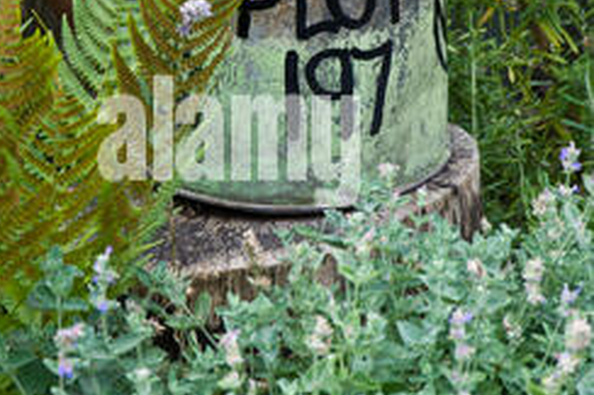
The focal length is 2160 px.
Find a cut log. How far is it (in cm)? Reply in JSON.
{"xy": [266, 245], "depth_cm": 191.2}
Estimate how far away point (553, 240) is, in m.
1.64
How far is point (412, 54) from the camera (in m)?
1.91
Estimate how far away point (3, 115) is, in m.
1.57
